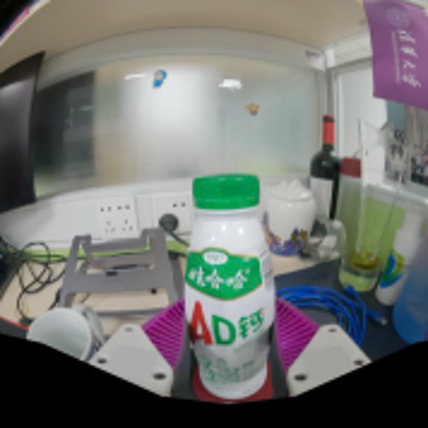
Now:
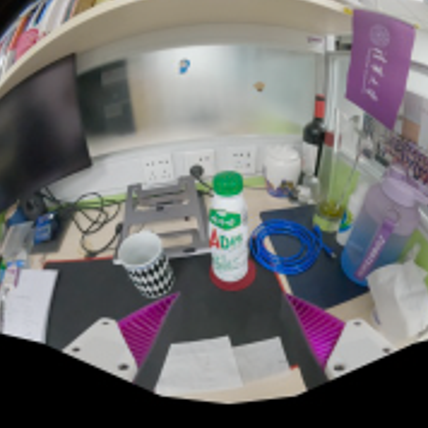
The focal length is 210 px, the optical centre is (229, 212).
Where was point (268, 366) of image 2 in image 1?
out of view
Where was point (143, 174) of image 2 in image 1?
[96, 223]
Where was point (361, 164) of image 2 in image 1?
[394, 193]
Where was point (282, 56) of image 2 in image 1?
[278, 74]
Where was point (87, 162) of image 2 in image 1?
[31, 196]
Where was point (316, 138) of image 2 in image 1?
[328, 170]
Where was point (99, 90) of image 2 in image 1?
[62, 108]
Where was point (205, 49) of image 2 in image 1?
[188, 60]
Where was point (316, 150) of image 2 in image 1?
[330, 186]
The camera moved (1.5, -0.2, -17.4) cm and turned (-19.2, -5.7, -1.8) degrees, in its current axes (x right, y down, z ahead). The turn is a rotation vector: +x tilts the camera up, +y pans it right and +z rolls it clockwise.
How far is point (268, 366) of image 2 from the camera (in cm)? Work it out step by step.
In image 1: out of view, so can't triangulate
Depth ≈ 24.0 cm
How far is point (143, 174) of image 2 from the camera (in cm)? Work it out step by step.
In image 1: (96, 223)
Lens distortion: too large to triangulate
Depth ≈ 54.2 cm
